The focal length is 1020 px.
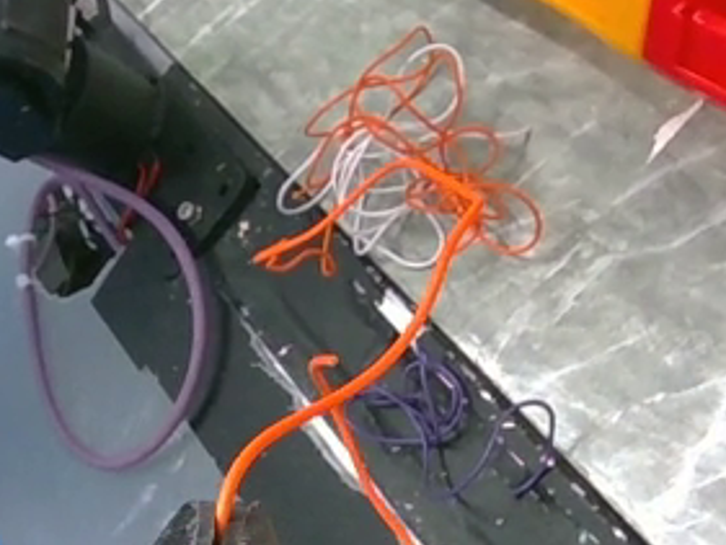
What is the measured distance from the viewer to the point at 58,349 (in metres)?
0.567

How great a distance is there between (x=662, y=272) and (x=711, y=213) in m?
0.027

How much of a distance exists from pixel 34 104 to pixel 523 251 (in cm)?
23.7

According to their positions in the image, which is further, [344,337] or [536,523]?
[344,337]

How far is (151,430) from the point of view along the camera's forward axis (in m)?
0.506

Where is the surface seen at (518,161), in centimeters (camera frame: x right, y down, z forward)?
(6.3, -4.5, 43.9)

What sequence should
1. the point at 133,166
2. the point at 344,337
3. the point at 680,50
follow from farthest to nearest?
the point at 133,166 → the point at 344,337 → the point at 680,50

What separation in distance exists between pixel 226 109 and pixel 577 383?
0.850 ft

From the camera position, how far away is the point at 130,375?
1.728 ft

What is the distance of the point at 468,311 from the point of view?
42.9 centimetres

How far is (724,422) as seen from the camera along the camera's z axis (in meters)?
0.358

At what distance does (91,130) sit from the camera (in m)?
0.523

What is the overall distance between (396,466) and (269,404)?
0.076 m

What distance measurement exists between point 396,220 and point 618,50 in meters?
0.114

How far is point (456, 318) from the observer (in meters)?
0.432

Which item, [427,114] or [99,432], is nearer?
[427,114]

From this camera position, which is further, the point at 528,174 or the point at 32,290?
the point at 32,290

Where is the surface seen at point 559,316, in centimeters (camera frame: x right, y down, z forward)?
(7.6, 1.8, 40.6)

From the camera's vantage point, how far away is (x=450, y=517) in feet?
1.313

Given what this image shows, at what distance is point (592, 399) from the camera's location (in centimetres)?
38.7

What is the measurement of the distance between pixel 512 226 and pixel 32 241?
0.315 metres

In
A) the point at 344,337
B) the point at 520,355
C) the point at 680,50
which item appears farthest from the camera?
the point at 344,337

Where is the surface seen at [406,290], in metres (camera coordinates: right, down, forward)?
(0.018, 0.009, 0.449)
